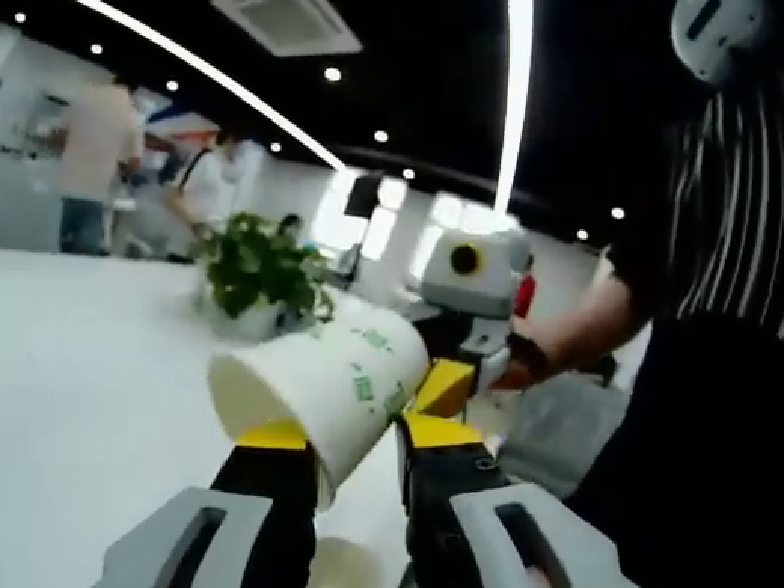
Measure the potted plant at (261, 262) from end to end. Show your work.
Real span ≈ 30.8 cm
Edge pixels: (246, 213), (279, 321)
Span in the image = √((279 − 246)² + (321 − 213)²) = 113 px
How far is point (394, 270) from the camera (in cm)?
551.3
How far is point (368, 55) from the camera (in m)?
2.657
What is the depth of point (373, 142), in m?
4.975
